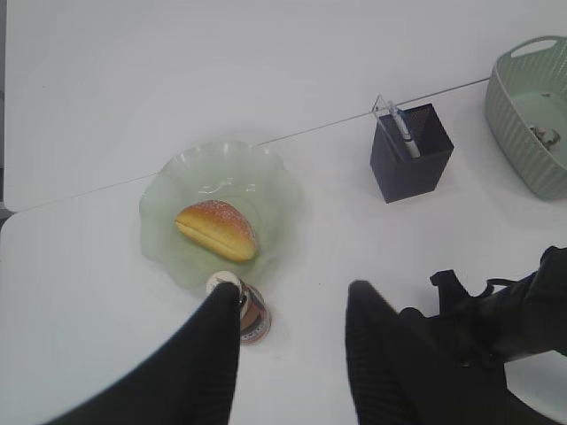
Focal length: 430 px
[request] What's the end-to-end length of the bread @ [216, 231]? Roughly is fine.
[reply] ~108 millimeters
[request] Tell me the distance between the camera and the bread @ [216, 231]. Roughly is fine.
[reply] ~548 millimeters
[request] Judging from the image, how far is the bread @ [216, 231] from the coffee bottle @ [252, 319]? Roughly is fine.
[reply] ~133 millimeters
[request] the bread @ [216, 231] how wide
Roughly is fine.
[reply] ~64 millimeters
[request] Estimate how far the green plate @ [267, 177] lies from the dark pen holder @ [406, 157] in the physical scene. Roughly is fine.
[reply] ~191 millimeters
